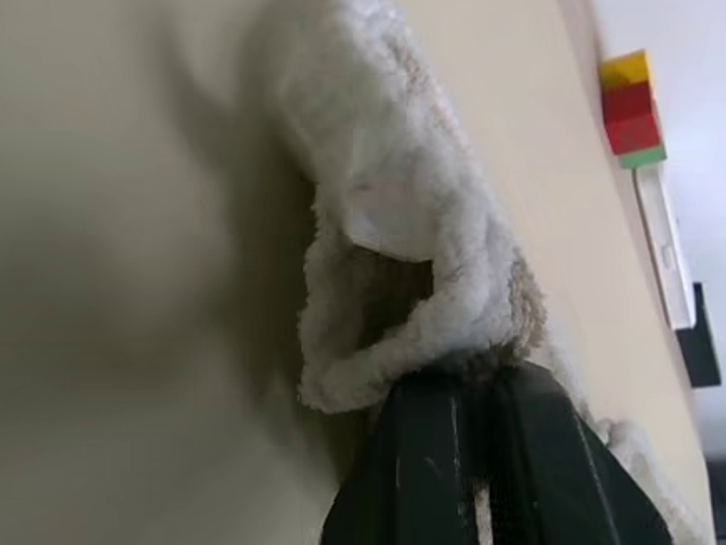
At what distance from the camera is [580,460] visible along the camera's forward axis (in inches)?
2.58

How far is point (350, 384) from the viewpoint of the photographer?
8.3 cm

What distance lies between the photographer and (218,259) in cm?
8.6

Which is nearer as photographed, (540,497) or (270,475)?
(540,497)

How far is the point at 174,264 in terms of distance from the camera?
0.266 feet

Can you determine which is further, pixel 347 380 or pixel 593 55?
pixel 593 55

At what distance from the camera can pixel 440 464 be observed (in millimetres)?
65

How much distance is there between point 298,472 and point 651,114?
0.509 meters

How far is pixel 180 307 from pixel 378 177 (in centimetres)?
3.0

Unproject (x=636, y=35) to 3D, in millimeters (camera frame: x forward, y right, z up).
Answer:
(617, 260, 224)

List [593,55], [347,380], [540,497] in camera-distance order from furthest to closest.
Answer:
1. [593,55]
2. [347,380]
3. [540,497]

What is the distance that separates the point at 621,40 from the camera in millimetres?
622

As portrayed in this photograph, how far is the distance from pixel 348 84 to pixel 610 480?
0.195ft

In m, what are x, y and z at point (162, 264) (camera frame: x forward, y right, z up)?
(0.080, -0.024, 0.001)

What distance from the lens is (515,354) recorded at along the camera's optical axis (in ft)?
0.271

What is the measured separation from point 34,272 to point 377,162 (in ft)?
0.139

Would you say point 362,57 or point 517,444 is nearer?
point 517,444

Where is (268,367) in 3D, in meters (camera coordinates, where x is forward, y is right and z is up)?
(0.090, -0.013, -0.013)

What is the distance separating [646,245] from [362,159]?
66.4cm

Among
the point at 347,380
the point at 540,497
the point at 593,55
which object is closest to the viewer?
the point at 540,497

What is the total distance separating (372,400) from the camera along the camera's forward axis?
83mm

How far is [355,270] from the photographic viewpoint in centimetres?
9.0

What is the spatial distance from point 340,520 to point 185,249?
1.52 inches
